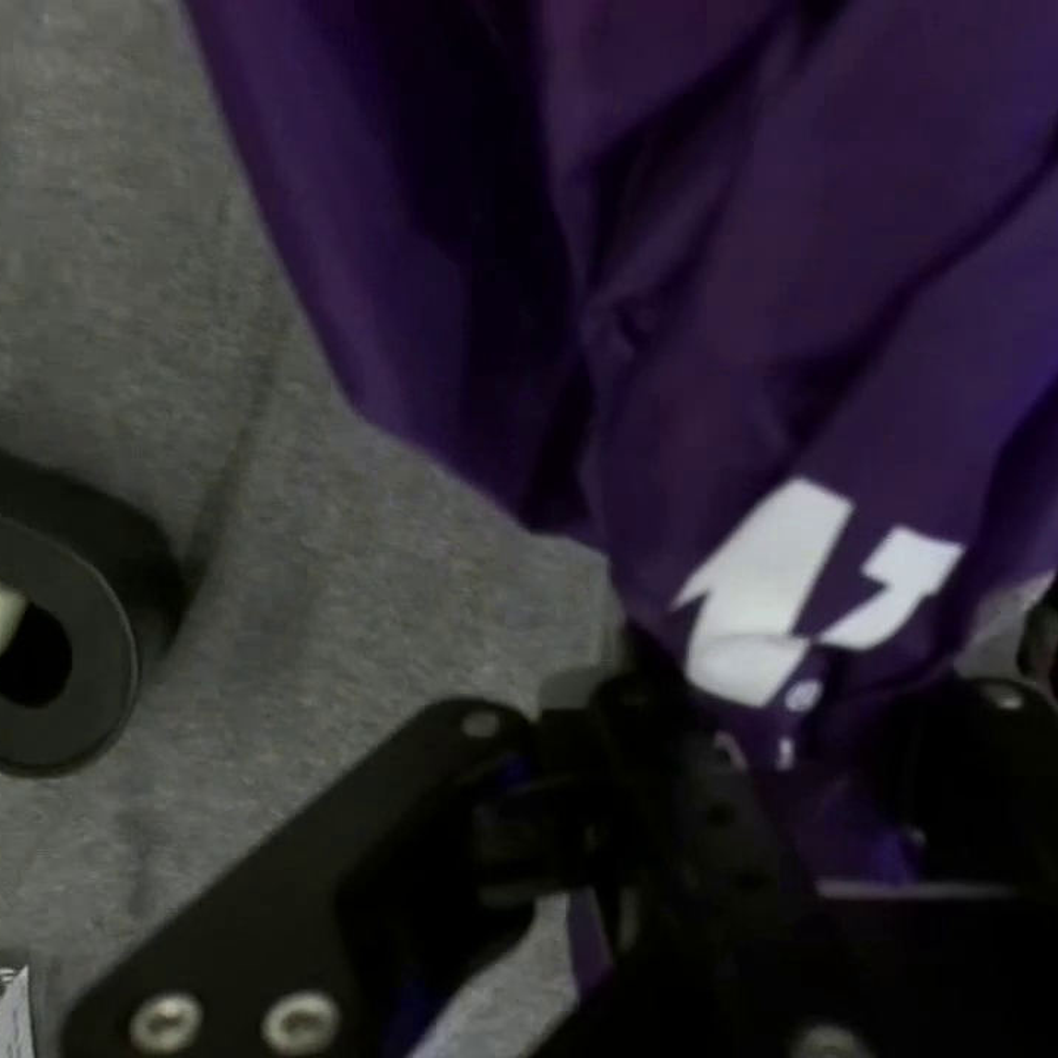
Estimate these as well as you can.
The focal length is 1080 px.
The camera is 33 cm above the work surface.
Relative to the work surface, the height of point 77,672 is 6 cm.
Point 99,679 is 6 cm above the work surface.
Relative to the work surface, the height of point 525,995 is 0 cm.
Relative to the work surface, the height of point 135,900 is 0 cm.
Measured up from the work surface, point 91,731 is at 6 cm.
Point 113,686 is 6 cm above the work surface.
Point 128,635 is 6 cm above the work surface.
